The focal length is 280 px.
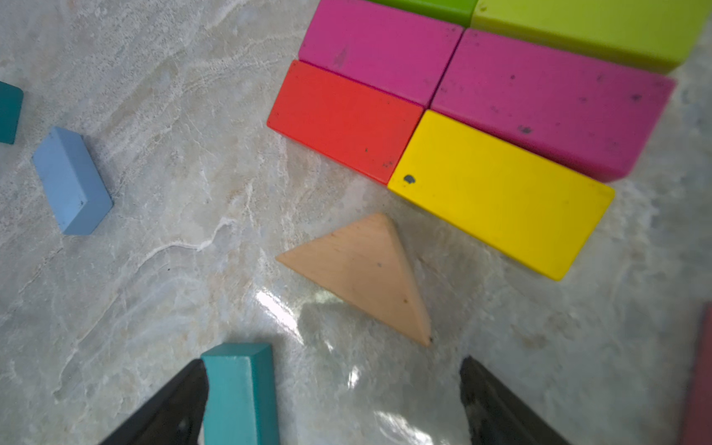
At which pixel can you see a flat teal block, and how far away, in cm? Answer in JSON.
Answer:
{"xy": [237, 397], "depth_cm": 11.8}

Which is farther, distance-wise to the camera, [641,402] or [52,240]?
[52,240]

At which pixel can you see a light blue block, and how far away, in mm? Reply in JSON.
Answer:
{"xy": [72, 181], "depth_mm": 153}

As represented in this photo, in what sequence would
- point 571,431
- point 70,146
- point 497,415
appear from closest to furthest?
point 497,415, point 571,431, point 70,146

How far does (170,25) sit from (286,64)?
3.45 inches

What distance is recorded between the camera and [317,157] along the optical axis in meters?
0.129

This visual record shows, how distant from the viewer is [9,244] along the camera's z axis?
0.191 meters

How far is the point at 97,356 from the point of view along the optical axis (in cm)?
16.0

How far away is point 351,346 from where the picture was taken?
121mm

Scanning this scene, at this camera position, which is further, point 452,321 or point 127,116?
point 127,116

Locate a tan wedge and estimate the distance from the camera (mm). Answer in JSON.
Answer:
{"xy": [362, 274], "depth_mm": 91}

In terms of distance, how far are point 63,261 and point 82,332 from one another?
0.048 m

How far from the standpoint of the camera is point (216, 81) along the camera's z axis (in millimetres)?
147

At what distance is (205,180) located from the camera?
14.6cm

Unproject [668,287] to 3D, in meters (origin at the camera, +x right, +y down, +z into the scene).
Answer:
(0.098, 0.019, 0.096)

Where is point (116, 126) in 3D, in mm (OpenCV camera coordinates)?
(-152, -57, 166)

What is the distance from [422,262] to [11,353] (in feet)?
0.941

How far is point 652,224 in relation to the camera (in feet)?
0.320

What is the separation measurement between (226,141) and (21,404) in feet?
0.737

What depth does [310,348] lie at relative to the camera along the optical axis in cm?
12.6
